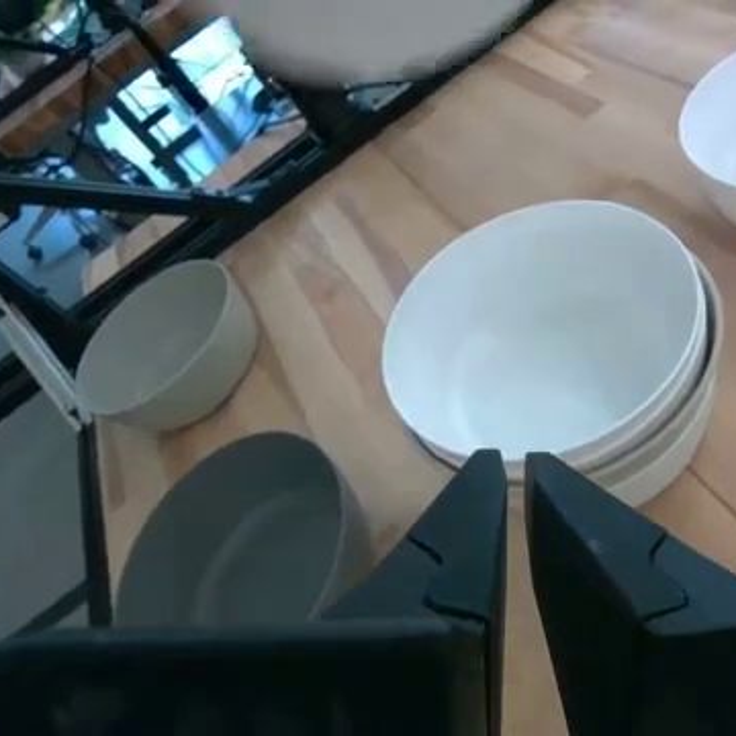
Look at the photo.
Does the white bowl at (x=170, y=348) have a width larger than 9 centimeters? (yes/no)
yes
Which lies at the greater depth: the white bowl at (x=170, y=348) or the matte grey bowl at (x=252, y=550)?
Of the white bowl at (x=170, y=348) and the matte grey bowl at (x=252, y=550), the one sitting further away is the white bowl.
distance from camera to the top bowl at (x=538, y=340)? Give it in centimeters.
The range from the camera to the top bowl at (x=538, y=340) is 37.1 centimeters.
